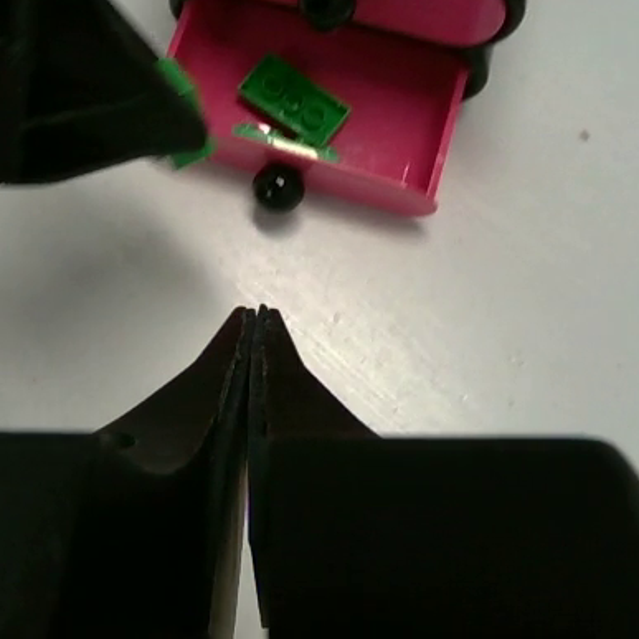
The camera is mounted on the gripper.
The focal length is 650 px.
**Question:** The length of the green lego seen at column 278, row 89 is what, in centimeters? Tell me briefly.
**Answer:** 6.4 cm.

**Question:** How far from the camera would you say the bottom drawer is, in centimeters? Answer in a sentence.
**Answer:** The depth is 40.7 cm.

